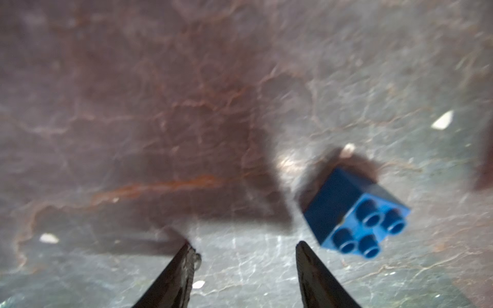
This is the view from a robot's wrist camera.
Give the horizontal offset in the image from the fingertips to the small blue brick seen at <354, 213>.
Right by 0.046 meters.
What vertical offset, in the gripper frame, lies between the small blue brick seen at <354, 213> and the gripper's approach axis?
Up by 0.034 meters.
